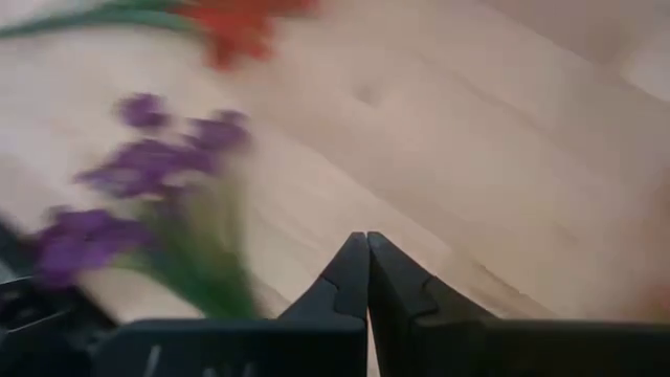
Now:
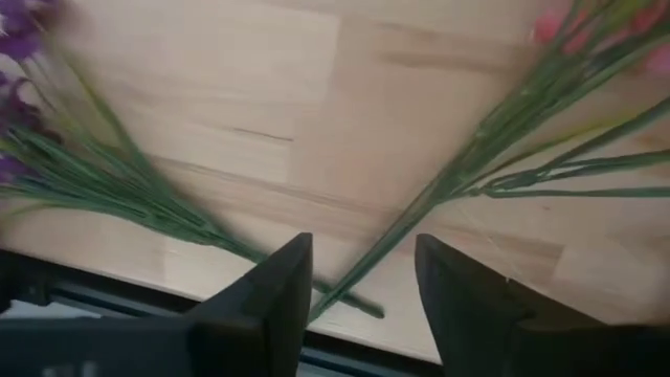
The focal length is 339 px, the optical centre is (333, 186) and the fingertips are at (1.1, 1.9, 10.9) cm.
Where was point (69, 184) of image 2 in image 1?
[172, 259]
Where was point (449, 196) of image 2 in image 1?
out of view
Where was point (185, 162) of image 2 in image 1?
[269, 287]
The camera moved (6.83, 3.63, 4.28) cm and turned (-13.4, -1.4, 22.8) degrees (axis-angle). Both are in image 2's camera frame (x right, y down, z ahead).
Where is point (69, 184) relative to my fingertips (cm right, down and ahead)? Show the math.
In image 1: (172, 259)
Lens distortion: small
Without the rotation = (172, 259) rotated by (13.4, 1.4, -22.8) degrees = (212, 232)
Parallax in x = 212 − 69 = 143 px
Pixels from centre = 212 − 333 = -121 px
Depth = (focal length × move right − pixels from centre × move ahead) ÷ parallax = (339 × 6.83 − (-121) × 4.28) ÷ 143 = (2315.37 − (-517.88)) ÷ 143 = 2833.25 ÷ 143 = 19.8 cm
Right of the camera ≈ -15.6 cm
Down from the camera ≈ -0.1 cm
Offset = (right, down, depth) − fingertips = (-15.6, -0.1, 19.8) − (1.1, 1.9, 10.9) = (-16.7, -2.0, 8.9) cm
Between the fingers? no
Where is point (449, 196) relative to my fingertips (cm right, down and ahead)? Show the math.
In image 1: out of view, so can't triangulate
Estimated depth ≈ 18.5 cm
Right of the camera = (x − centre x) × depth ÷ focal length = (449 − 333) × 18.5 ÷ 339 = 6.3 cm
Down from the camera = (y − centre y) × depth ÷ focal length = (196 − 186) × 18.5 ÷ 339 = 0.5 cm
Offset = (right, down, depth) − fingertips = (6.3, 0.5, 18.5) − (1.1, 1.9, 10.9) = (5.2, -1.4, 7.6) cm
Between the fingers? no
